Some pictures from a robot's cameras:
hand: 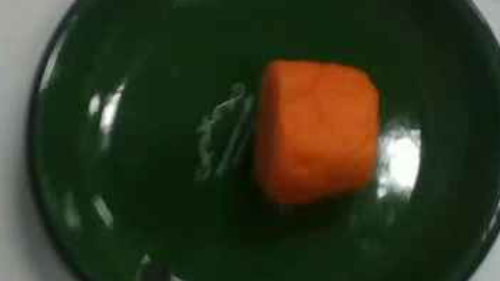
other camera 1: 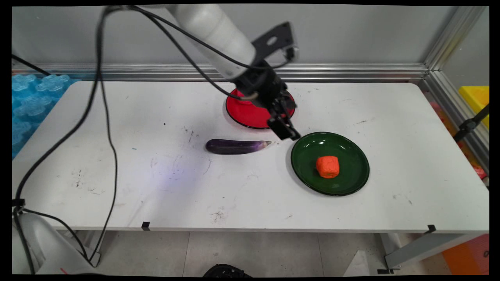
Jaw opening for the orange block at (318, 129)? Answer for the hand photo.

around 5.6 centimetres

